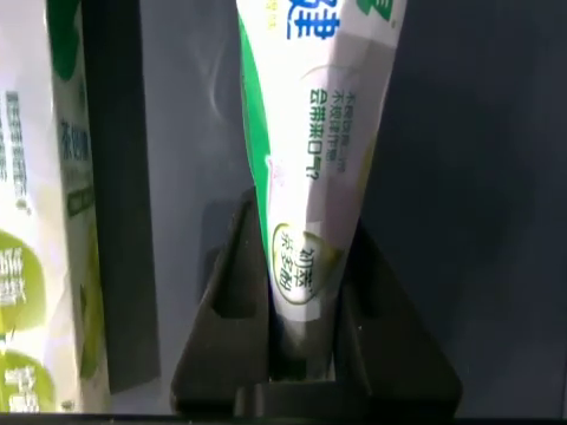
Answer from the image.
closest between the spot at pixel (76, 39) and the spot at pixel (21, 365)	the spot at pixel (21, 365)
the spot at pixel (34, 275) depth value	100 millimetres
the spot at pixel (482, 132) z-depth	188 millimetres
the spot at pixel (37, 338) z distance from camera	102 millimetres
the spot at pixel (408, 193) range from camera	183 millimetres
